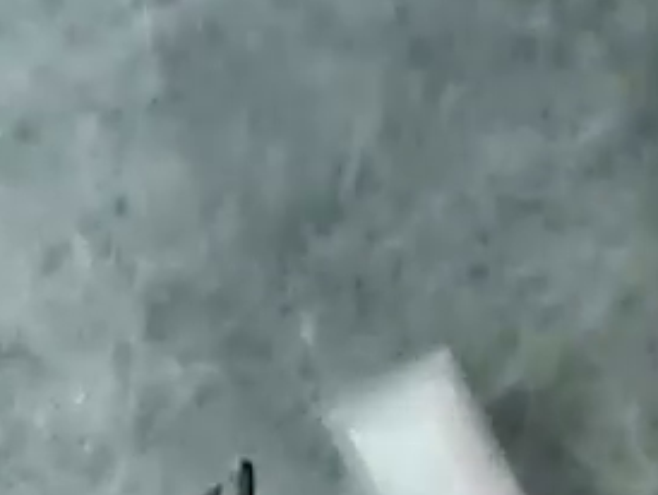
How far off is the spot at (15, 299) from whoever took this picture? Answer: 144 mm
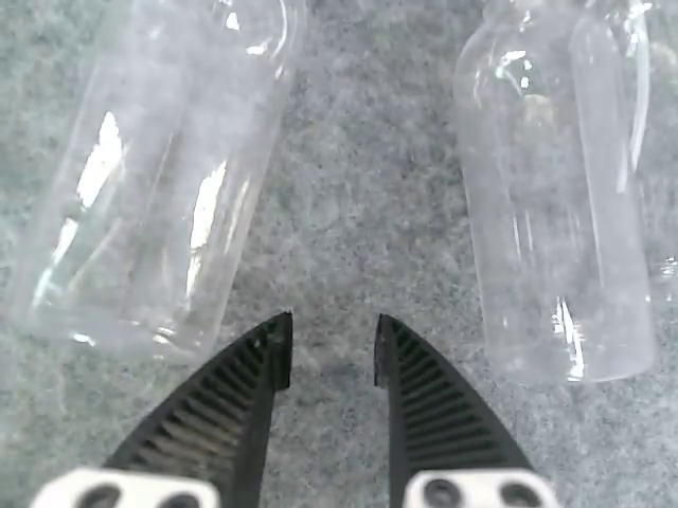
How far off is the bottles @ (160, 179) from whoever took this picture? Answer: 129 mm
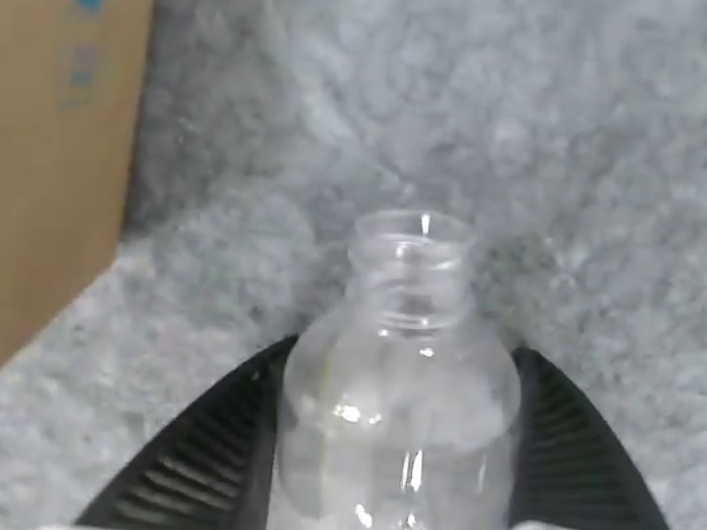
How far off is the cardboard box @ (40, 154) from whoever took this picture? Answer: 85 mm
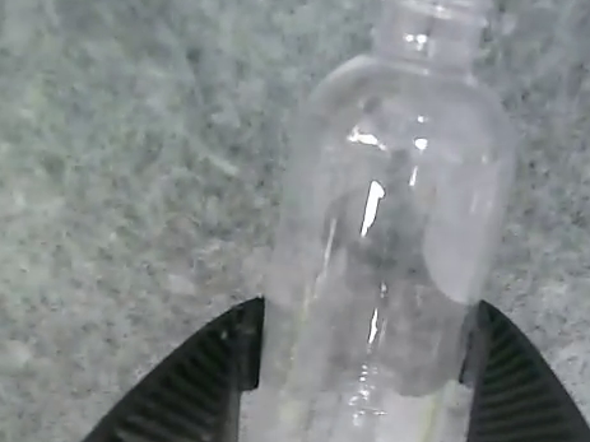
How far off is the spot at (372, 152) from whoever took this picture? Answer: 121 mm
